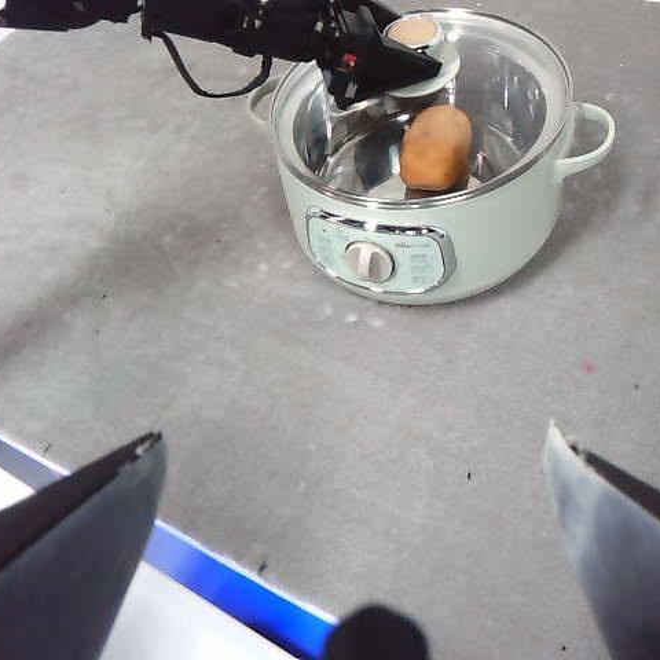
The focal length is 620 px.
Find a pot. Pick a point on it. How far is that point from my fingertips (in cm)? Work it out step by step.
Where the fingertips would meet: at (366, 447), depth ≈ 13.4 cm
Pot: at (393, 244), depth ≈ 45.3 cm
Forward = object depth - fingertip depth = 45.3 - 13.4 = 31.9 cm
Right of the fingertips ≈ 2.0 cm
Down from the fingertips ≈ -8.7 cm
Distance = √(forward² + right² + down²) = √(31.9² + 2.0² + (-8.7)²) = 33.1 cm
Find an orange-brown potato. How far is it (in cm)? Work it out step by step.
Location: (433, 158)
Opposite edges: (401, 144), (468, 150)
Span in the image = √((468 - 401)² + (150 - 144)²) = 67 px
True span ≈ 5.8 cm
Depth = focal length · true span / span in the image = 620 · 5.8 / 67 = 53.7 cm
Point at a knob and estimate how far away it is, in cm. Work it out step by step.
Location: (373, 264)
Opposite edges: (351, 244), (386, 279)
Span in the image = √((386 - 351)² + (279 - 244)²) = 49 px
True span ≈ 3.9 cm
Depth = focal length · true span / span in the image = 620 · 3.9 / 49 = 49.3 cm
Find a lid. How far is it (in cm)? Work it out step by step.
Location: (510, 85)
Opposite edges: (293, 172), (557, 55)
Span in the image = √((557 - 293)² + (172 - 55)²) = 289 px
True span ≈ 22.7 cm
Depth = focal length · true span / span in the image = 620 · 22.7 / 289 = 48.7 cm
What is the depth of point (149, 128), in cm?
74.3
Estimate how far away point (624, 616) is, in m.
0.104
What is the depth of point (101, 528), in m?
0.099
